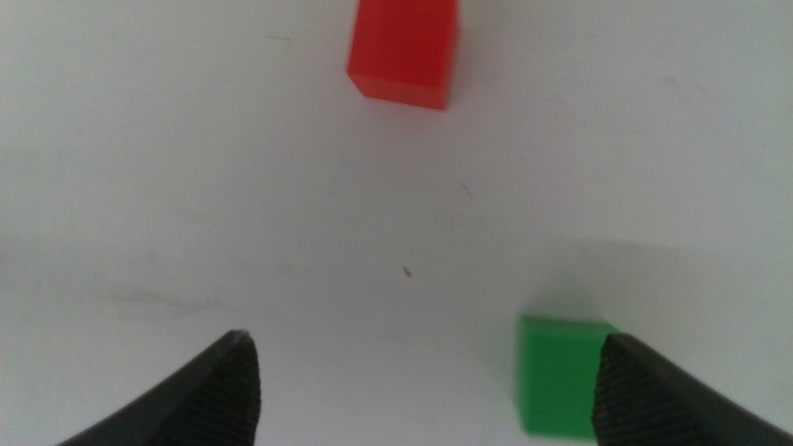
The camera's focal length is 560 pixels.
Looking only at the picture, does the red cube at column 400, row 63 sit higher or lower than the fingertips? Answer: higher
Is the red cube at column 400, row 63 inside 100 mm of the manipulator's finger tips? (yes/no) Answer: no
